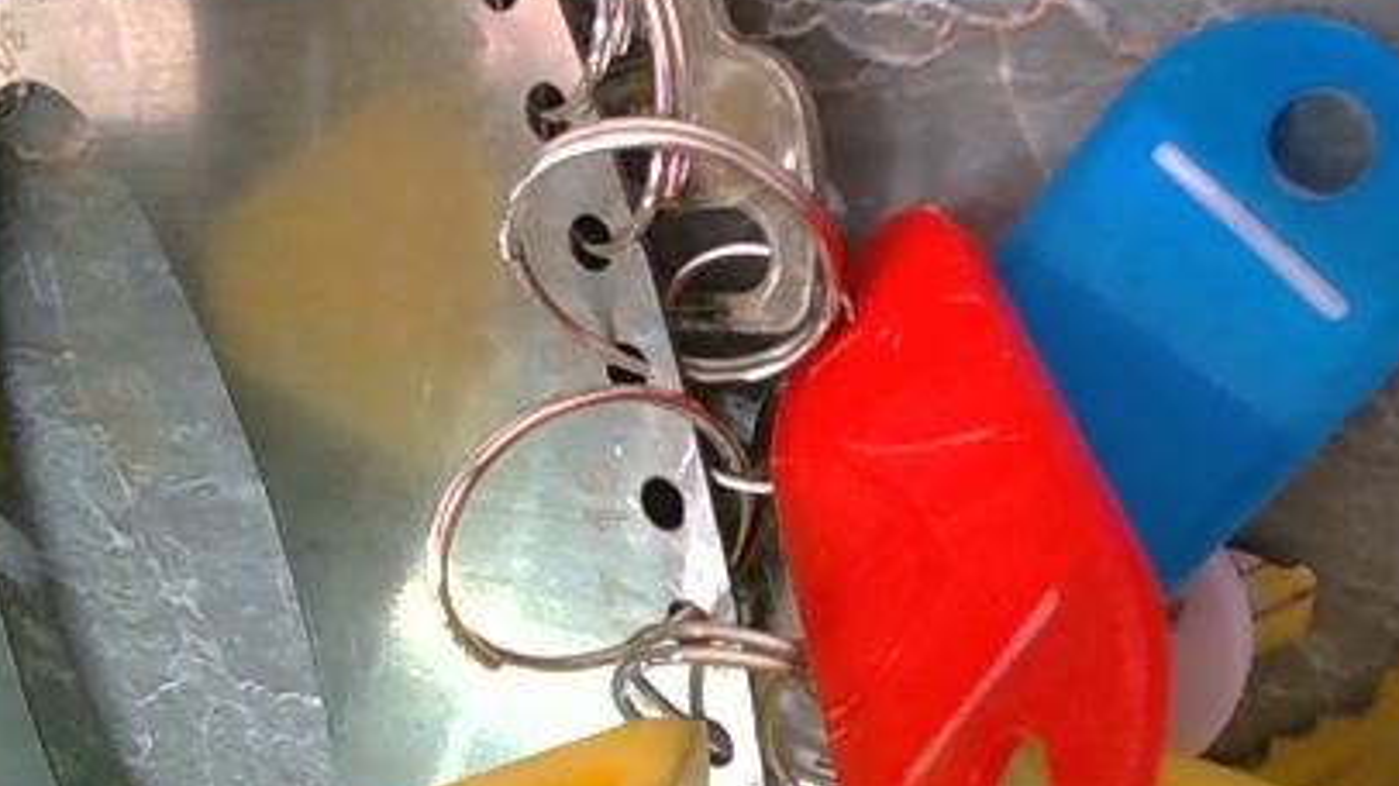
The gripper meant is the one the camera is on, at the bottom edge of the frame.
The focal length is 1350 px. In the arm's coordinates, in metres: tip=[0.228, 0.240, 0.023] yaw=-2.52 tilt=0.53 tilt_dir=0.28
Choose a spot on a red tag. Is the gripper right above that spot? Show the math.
Red tag: at (973, 580)
Where the gripper would land: (873, 767)
Gap right in the picture ≈ 0.014 m
Gap up in the picture ≈ 0.026 m
Picture right, in the arm's axes = (cos(yaw), sin(yaw)) = (cos(-2.52), sin(-2.52)) = (-0.813, -0.582)
Picture up, in the arm's axes = (-sin(yaw), cos(yaw)) = (0.582, -0.813)
Move = gap right × picture right + gap up × picture up = 0.014 × (-0.813, -0.582) + 0.026 × (0.582, -0.813) = (0.004, -0.029) m
Target = tip + move = (0.228, 0.240) + (0.004, -0.029) = (0.232, 0.211) m
Distance to move = √(0.004² + (-0.029)²) = 0.029 m
Lined up (within 0.02 m)? 0.029 ≥ 0.02, so no
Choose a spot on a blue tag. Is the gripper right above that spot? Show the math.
Blue tag: at (1211, 305)
Where the gripper would land: (873, 767)
Gap right in the picture ≈ 0.021 m
Gap up in the picture ≈ 0.038 m
Picture right, in the arm's axes = (cos(yaw), sin(yaw)) = (cos(-2.52), sin(-2.52)) = (-0.813, -0.582)
Picture up, in the arm's axes = (-sin(yaw), cos(yaw)) = (0.582, -0.813)
Move = gap right × picture right + gap up × picture up = 0.021 × (-0.813, -0.582) + 0.038 × (0.582, -0.813) = (0.005, -0.043) m
Target = tip + move = (0.228, 0.240) + (0.005, -0.043) = (0.233, 0.197) m
Distance to move = √(0.005² + (-0.043)²) = 0.043 m
Lined up (within 0.02 m)? 0.043 ≥ 0.02, so no
